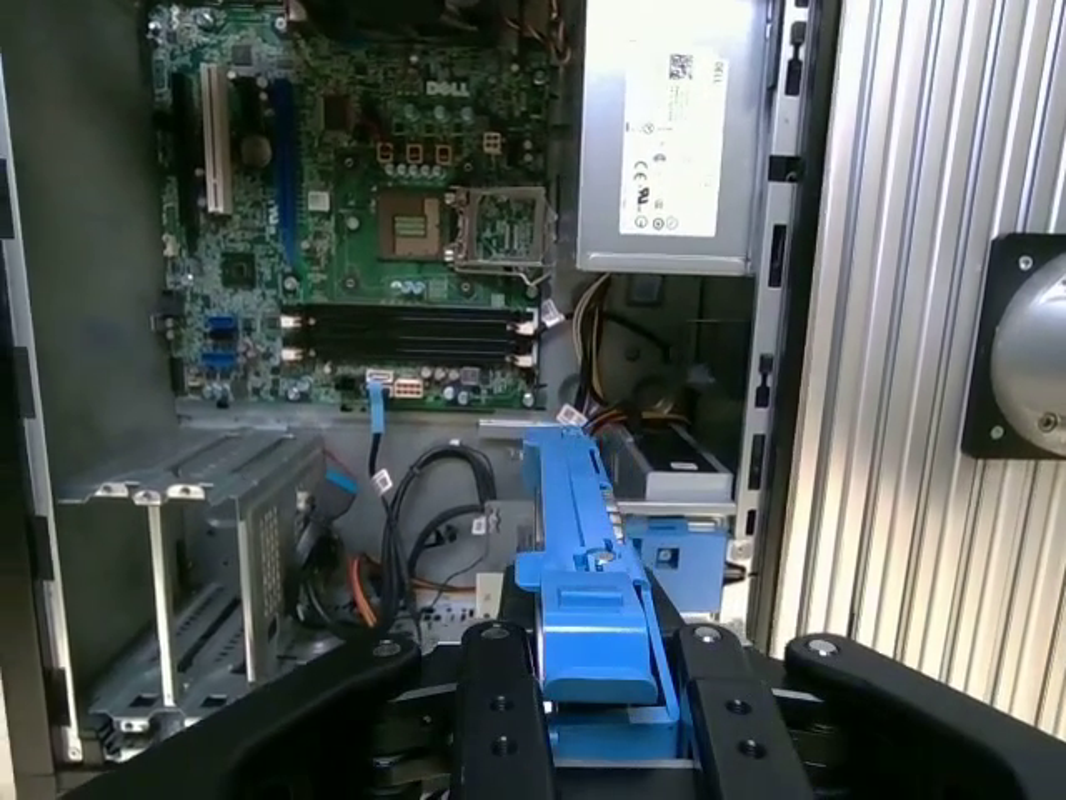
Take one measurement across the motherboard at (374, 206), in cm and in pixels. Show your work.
True size ≈ 24.6 cm
Edge pixels: (162, 206), (550, 206)
Size in pixels = 550 - 162 = 388 px
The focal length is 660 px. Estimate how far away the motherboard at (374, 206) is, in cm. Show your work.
Depth = focal length * true size / size in pixels = 660 * 24.6 / 388 = 41.8 cm
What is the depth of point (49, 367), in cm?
30.1
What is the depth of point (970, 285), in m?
0.456
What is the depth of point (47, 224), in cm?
30.3
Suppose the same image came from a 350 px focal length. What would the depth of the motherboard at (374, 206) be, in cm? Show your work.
Depth = focal length * true size / size in pixels = 350 * 24.6 / 388 = 22.2 cm
